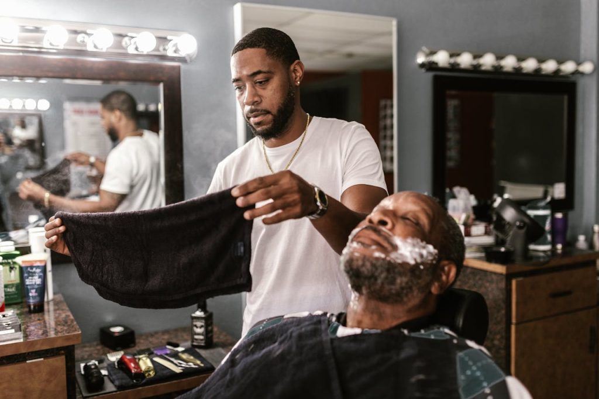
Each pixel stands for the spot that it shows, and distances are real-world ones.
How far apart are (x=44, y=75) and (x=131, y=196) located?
57 cm

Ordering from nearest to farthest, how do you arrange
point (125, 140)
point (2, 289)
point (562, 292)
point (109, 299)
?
1. point (109, 299)
2. point (2, 289)
3. point (125, 140)
4. point (562, 292)

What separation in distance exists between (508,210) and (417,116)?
68cm

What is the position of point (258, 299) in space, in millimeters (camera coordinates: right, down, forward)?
(-135, 329, 1807)

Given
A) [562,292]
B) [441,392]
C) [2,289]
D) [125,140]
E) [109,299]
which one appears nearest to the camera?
[441,392]

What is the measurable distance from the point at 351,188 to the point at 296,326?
18.4 inches

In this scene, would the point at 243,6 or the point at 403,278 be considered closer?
the point at 403,278

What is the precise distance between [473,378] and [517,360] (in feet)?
5.42

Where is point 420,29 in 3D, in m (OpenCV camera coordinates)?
(0.64, -0.90, 2.93)

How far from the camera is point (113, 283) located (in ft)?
4.99

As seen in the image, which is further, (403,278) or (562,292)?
(562,292)

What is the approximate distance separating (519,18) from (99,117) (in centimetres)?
249

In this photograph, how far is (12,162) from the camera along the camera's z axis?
207cm

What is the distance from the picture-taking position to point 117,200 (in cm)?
225

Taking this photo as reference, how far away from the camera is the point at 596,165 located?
3.54 metres

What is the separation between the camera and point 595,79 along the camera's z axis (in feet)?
11.4

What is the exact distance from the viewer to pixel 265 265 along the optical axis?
71.1 inches

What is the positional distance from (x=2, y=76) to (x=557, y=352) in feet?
9.16

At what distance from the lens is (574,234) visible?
3.62m

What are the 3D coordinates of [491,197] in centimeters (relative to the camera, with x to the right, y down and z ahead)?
(112, -1, 321)

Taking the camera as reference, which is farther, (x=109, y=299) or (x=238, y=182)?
(x=238, y=182)

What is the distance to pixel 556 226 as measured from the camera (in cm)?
322

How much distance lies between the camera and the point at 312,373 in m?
1.28
